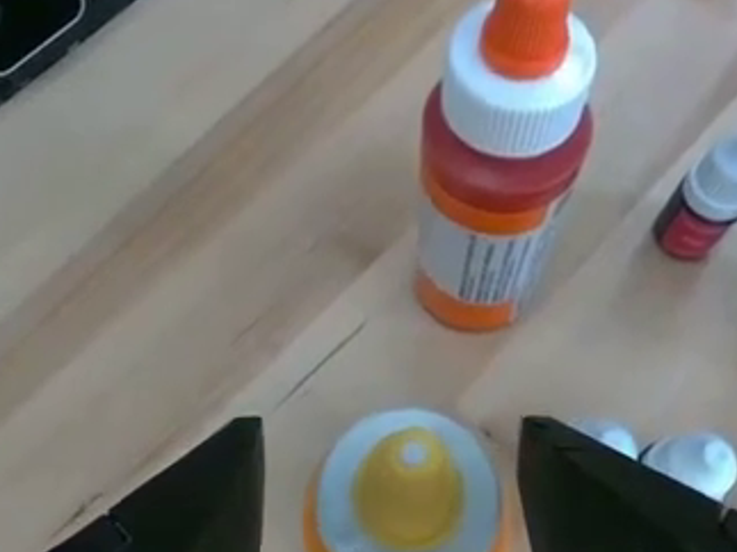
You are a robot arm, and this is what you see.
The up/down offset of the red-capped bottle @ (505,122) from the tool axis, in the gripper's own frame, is 4.4 centimeters up.
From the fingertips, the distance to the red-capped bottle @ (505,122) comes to 6.6 centimeters.
